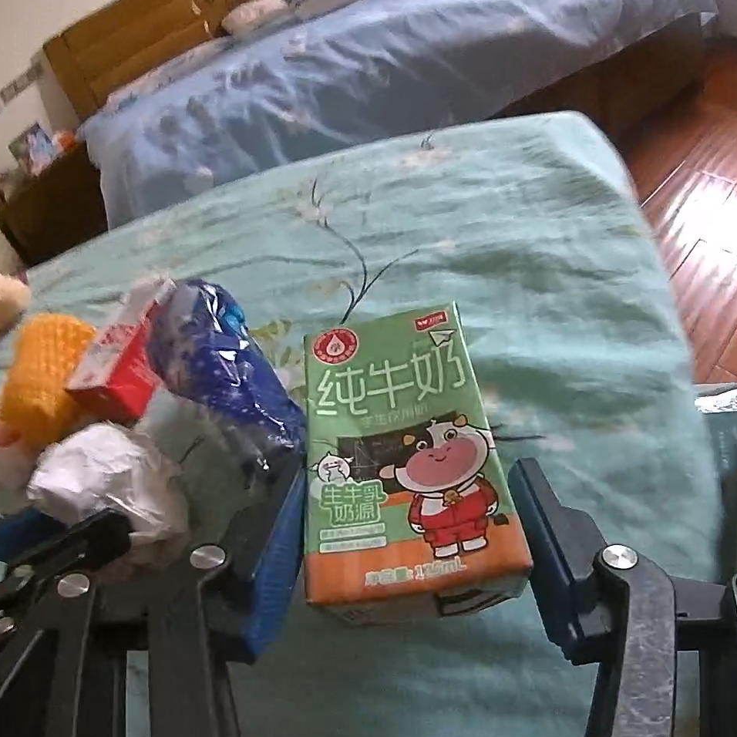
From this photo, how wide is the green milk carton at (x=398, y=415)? about 45 mm
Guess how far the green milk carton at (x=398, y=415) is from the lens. about 117 mm
